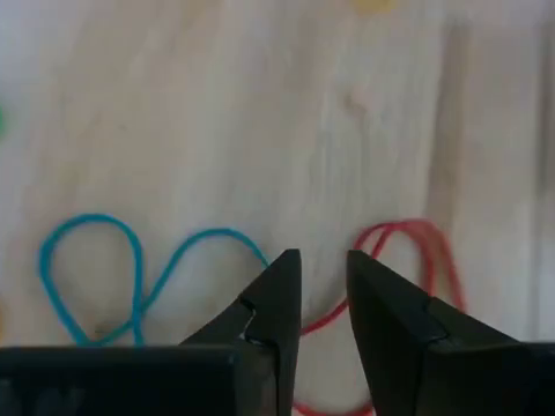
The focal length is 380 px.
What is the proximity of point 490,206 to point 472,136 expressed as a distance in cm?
2.8

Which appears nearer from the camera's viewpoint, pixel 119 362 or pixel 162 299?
pixel 119 362

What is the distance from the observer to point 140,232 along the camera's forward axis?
0.125 m

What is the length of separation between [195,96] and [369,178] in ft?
0.225

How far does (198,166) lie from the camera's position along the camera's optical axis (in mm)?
131

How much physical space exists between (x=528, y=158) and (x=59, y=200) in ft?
0.558

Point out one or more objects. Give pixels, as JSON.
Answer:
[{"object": "blue band", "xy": [139, 270]}, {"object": "red band", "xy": [408, 260]}]

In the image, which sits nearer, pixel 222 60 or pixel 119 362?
pixel 119 362

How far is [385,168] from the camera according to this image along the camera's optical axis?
0.136 metres

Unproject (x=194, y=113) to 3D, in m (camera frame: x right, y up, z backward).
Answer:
(-0.029, 0.033, -0.134)

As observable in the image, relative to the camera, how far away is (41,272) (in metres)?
0.120

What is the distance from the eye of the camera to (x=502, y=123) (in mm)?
143

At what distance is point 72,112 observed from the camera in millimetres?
131

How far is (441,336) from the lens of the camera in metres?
0.061

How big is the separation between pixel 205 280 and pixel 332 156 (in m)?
0.061

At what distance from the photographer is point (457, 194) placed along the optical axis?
0.446ft

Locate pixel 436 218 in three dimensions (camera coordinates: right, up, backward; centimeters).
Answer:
(5.8, -0.4, -13.4)
